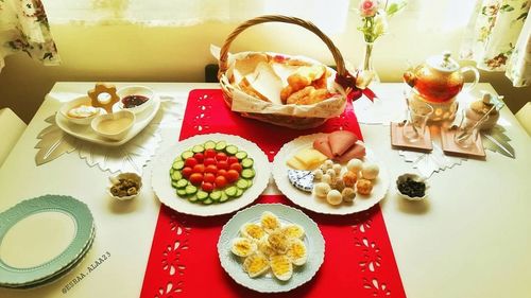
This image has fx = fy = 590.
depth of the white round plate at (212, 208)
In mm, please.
1249 mm
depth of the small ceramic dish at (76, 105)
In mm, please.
1491 mm
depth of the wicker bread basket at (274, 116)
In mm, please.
1430 mm
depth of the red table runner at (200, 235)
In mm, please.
1211 mm
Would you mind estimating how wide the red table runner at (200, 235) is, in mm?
477 mm
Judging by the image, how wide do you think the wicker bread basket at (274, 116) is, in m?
0.331 m
